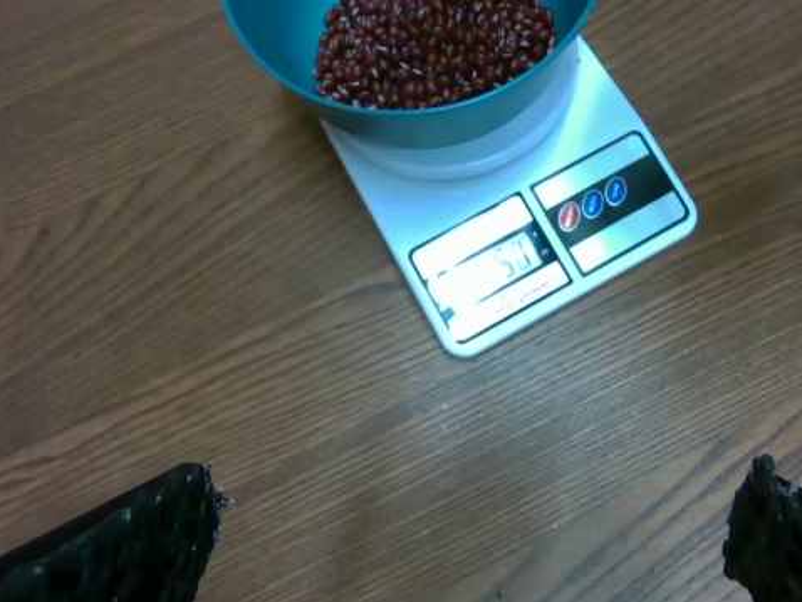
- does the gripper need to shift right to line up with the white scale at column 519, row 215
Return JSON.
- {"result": true}
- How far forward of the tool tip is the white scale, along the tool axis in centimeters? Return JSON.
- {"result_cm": 20.5}
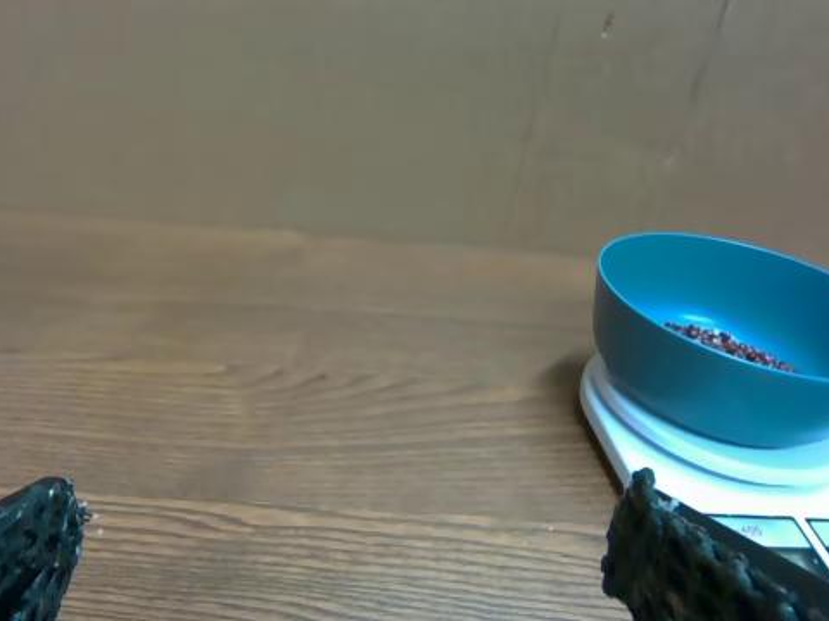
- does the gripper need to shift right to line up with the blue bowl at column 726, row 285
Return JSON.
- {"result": true}
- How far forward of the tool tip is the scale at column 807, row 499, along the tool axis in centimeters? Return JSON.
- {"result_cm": 15.2}
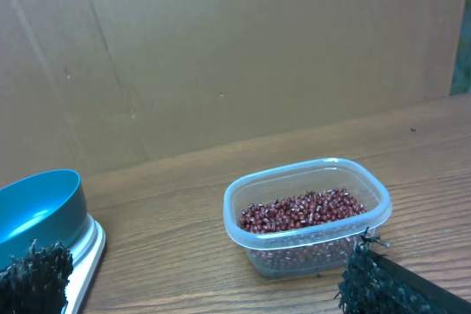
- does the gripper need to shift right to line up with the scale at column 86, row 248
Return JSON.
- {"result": false}
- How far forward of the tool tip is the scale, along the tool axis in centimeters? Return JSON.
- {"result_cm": 20.8}
